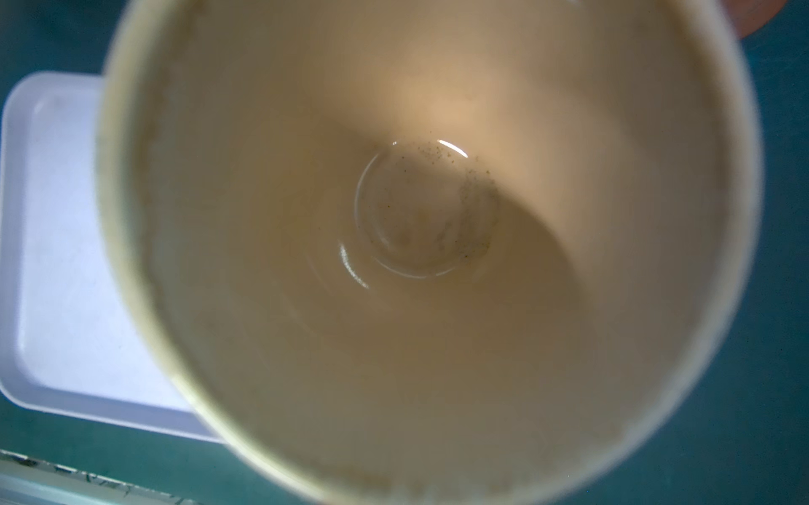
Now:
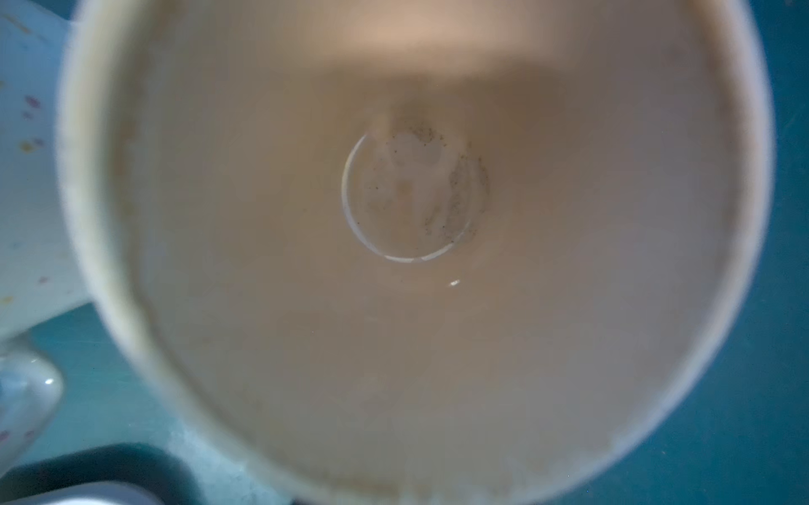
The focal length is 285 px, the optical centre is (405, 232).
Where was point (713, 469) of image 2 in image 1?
out of view
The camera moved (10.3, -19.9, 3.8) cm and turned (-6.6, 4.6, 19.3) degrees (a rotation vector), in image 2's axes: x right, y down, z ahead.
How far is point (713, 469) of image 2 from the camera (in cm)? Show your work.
Match in image 1: out of view, so can't triangulate
Depth ≈ 15.9 cm
